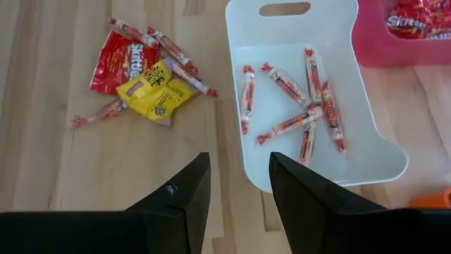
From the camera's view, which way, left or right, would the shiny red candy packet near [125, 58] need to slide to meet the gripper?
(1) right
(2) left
1
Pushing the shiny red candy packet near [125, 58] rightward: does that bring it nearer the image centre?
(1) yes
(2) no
1
